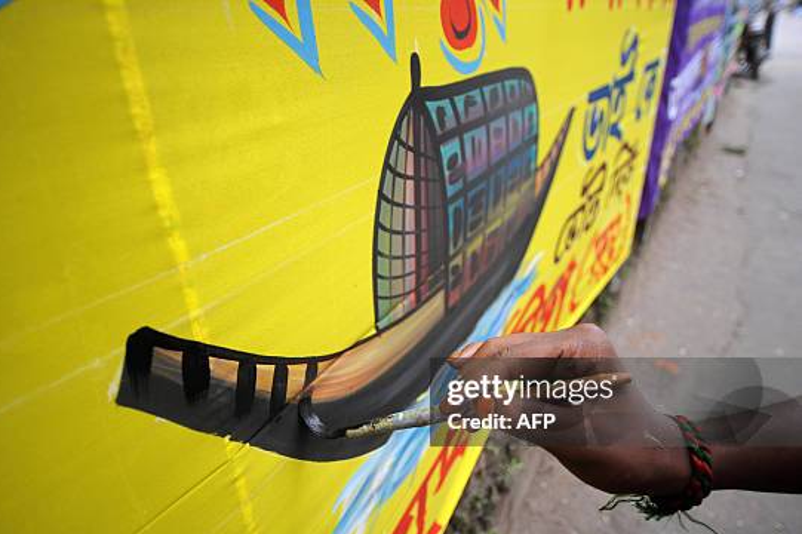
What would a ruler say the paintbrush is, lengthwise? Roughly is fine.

About 19 cm.

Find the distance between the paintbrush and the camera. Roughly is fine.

About 35 cm.

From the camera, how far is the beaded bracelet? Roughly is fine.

About 36 cm.

